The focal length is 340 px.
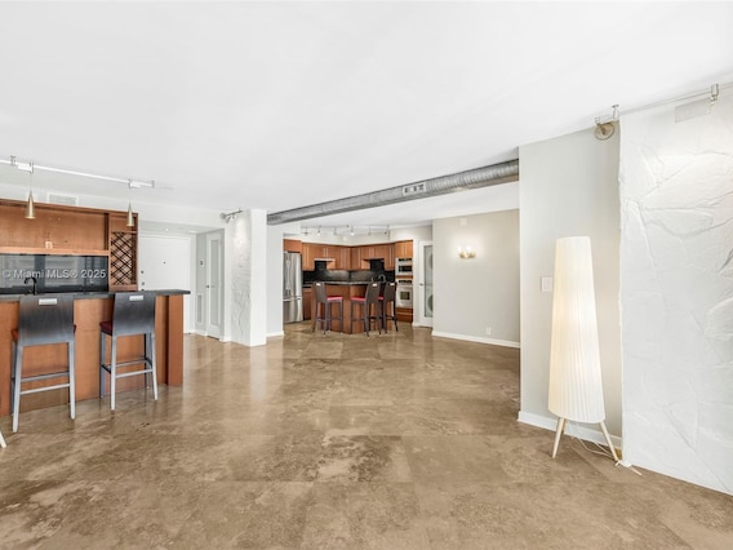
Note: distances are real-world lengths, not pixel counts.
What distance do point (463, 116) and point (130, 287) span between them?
218 inches

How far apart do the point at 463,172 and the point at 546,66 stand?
6.51 ft

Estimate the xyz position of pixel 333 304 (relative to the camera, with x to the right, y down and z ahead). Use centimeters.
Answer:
(-78, 67, 783)

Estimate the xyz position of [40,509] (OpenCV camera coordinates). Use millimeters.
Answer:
(-1829, 1313, 1831)

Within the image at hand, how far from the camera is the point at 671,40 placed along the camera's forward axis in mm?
1839

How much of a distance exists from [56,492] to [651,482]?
3.73m

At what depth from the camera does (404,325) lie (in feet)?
28.0

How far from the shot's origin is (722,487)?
2.19 metres

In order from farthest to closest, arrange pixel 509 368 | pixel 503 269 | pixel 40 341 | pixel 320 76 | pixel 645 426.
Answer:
1. pixel 503 269
2. pixel 509 368
3. pixel 40 341
4. pixel 645 426
5. pixel 320 76

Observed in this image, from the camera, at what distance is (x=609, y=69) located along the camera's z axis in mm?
2057

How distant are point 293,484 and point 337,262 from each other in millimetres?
8468

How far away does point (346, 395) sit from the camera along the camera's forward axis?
3.71m

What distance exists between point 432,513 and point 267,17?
8.78 ft

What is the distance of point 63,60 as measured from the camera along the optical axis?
1.85m

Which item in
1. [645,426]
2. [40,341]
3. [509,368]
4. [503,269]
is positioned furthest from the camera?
[503,269]

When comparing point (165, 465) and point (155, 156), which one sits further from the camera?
point (155, 156)

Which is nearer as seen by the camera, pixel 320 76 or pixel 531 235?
pixel 320 76

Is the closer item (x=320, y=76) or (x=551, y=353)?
(x=320, y=76)

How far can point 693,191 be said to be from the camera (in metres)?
2.31

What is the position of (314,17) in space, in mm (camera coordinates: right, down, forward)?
(-248, -1203, 1580)

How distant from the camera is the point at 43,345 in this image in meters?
3.23

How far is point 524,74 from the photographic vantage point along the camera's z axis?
2.09 metres

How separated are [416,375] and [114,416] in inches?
131
